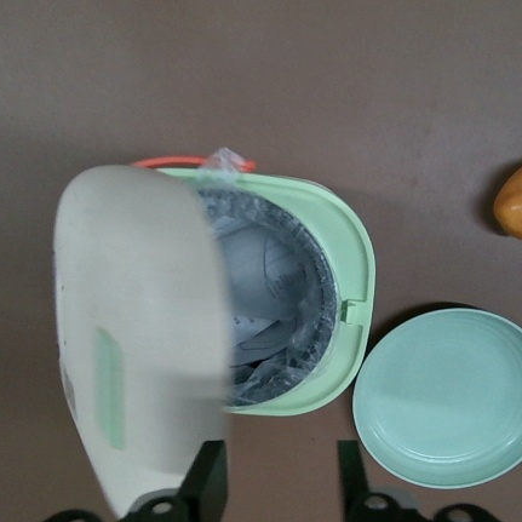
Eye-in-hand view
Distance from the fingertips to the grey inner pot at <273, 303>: 0.141 meters.
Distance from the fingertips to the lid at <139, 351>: 0.071 meters.
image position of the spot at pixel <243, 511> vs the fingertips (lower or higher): Lower.
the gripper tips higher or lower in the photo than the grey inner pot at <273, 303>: Lower.
